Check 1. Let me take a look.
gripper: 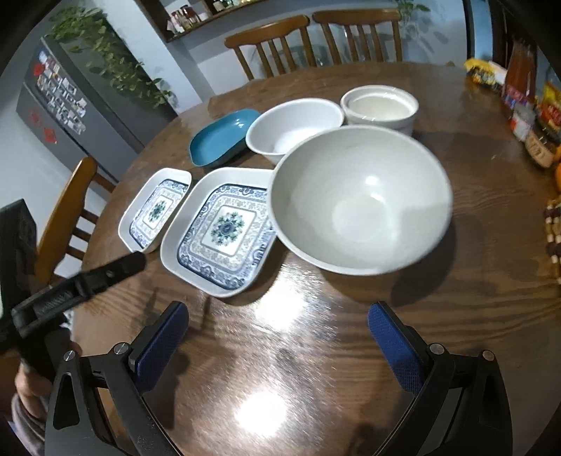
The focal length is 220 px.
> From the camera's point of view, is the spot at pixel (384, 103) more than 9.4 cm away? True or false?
True.
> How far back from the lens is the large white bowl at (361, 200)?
19.3 cm.
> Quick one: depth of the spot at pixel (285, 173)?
18.1 cm.
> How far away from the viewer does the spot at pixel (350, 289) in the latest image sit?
16.9 cm.
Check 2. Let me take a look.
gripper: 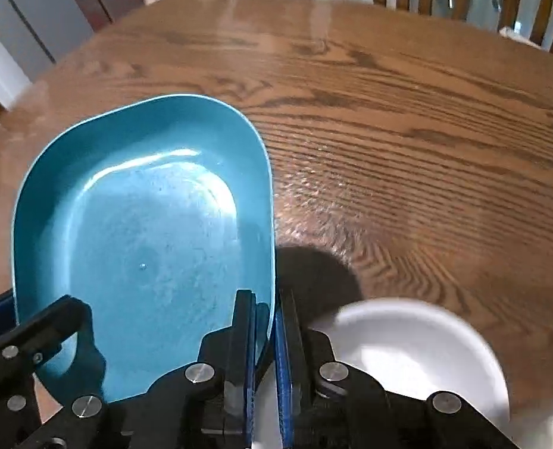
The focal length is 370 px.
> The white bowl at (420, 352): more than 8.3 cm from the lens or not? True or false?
True.
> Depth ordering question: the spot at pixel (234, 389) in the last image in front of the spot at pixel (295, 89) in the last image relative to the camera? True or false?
True.
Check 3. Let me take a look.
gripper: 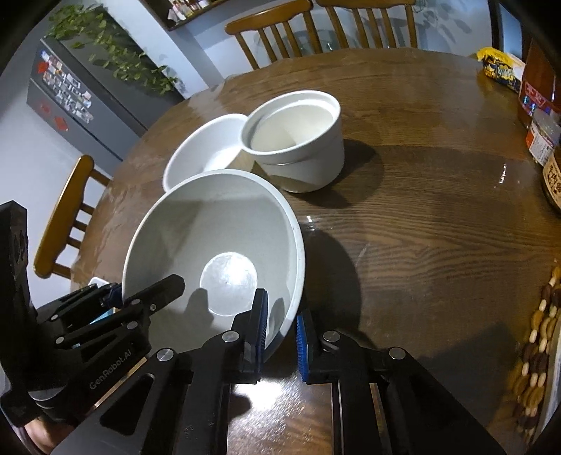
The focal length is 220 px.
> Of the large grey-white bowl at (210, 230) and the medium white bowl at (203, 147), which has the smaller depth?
The large grey-white bowl.
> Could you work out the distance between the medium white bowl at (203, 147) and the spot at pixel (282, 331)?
24.1 cm.
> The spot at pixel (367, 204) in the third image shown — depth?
16.3 cm.
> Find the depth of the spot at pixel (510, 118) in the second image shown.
24.4 cm.
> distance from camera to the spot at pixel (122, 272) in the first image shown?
13.9 cm.
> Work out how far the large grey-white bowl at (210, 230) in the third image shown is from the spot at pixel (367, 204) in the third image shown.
13.2 cm.
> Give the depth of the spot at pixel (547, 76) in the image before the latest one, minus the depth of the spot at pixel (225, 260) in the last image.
7.9 cm.
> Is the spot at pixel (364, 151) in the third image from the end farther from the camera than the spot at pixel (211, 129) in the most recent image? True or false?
False.
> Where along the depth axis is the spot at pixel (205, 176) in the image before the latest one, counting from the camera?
16.4 cm.
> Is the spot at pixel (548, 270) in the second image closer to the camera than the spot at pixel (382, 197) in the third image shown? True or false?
False.
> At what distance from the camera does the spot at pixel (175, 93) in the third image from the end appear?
104.5 cm.
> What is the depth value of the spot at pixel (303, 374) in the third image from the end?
14.8 cm.
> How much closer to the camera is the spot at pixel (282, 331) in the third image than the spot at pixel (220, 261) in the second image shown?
5.6 cm.
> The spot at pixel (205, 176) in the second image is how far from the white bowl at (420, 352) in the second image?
13.7 cm.
